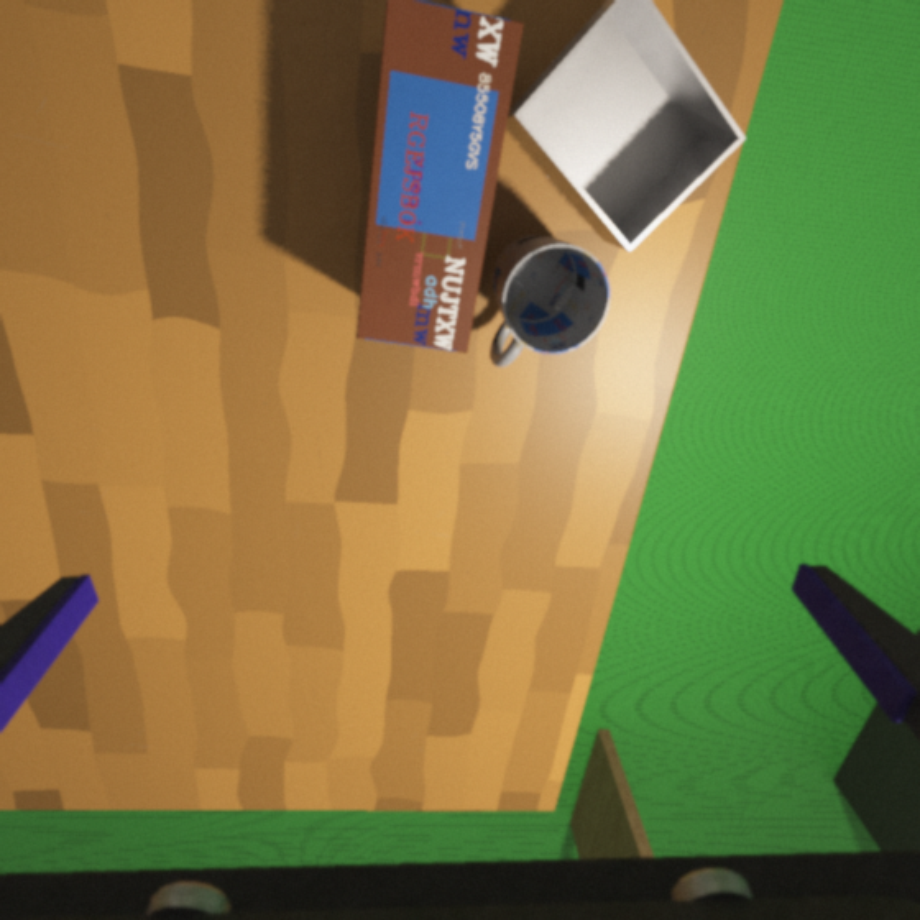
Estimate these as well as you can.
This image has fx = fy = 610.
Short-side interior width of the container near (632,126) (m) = 0.092
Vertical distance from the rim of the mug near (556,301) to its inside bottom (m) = 0.079
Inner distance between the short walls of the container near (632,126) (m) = 0.112
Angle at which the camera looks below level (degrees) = 63
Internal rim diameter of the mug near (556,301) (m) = 0.070
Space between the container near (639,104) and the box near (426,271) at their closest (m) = 0.011
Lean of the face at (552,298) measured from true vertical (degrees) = 90
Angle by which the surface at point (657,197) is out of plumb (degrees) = 0
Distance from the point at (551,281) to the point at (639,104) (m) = 0.135
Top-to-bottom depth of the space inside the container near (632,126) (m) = 0.061
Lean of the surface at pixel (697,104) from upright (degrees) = 0
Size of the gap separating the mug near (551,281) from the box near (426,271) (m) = 0.021
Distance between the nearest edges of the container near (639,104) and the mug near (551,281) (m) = 0.022
